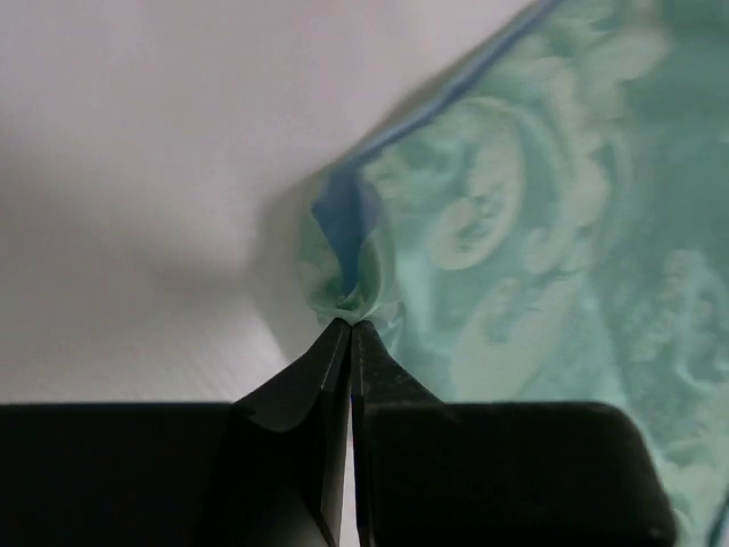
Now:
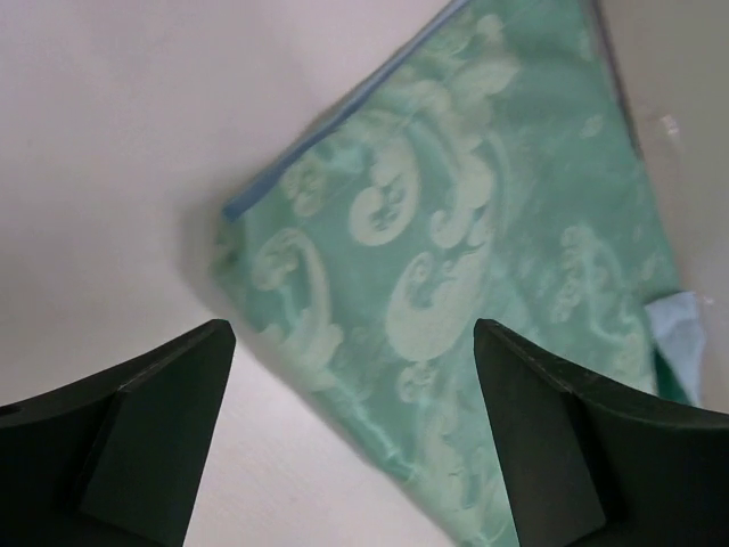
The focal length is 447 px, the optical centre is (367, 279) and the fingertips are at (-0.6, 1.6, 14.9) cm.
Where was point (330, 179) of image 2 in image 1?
[416, 185]
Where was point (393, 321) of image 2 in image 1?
[460, 358]
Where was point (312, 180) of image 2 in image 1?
[394, 187]
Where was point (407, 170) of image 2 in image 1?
[509, 177]
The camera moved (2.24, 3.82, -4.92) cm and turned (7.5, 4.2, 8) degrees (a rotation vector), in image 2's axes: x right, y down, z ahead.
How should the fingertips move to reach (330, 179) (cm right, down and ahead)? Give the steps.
In image 1: (416, 185)
Lens distortion: small
With the camera's turn undone = (416, 185) rotated by (-7.5, -4.2, -8) degrees = (373, 241)
Parallax in y = 241 - 179 = 62 px
Pixels from centre = 241 - 279 = -38 px
Depth = (focal length · move down - pixels from centre · move ahead) / parallax = (447 · 3.82 - (-38) · (-4.92)) / 62 = (1707.54 - 186.96) / 62 = 1520.58 / 62 = 24.5 cm
Right of the camera = (x - centre x) · depth / focal length = (330 - 367) · 24.5 / 447 = -2.0 cm
Down from the camera = (y - centre y) · depth / focal length = (179 - 279) · 24.5 / 447 = -5.5 cm
From the fingertips = (right, down, depth) - fingertips = (-2.0, -5.5, 24.5) - (-0.6, 1.6, 14.9) = (-1.4, -7.1, 9.6) cm
Between the fingers? no
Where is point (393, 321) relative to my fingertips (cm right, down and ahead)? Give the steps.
In image 1: (460, 358)
Lens distortion: small
With the camera's turn undone = (460, 358) rotated by (-7.5, -4.2, -8) degrees = (443, 407)
Parallax in y = 407 - 321 = 86 px
Pixels from centre = 407 - 279 = 128 px
Depth = (focal length · move down - pixels from centre · move ahead) / parallax = (447 · 3.82 - 128 · (-4.92)) / 86 = (1707.54 - (-629.76)) / 86 = 2337.3 / 86 = 27.2 cm
Right of the camera = (x - centre x) · depth / focal length = (393 - 367) · 27.2 / 447 = 1.6 cm
Down from the camera = (y - centre y) · depth / focal length = (321 - 279) · 27.2 / 447 = 2.6 cm
From the fingertips = (right, down, depth) - fingertips = (1.6, 2.6, 27.2) - (-0.6, 1.6, 14.9) = (2.2, 1.0, 12.3) cm
Between the fingers? no
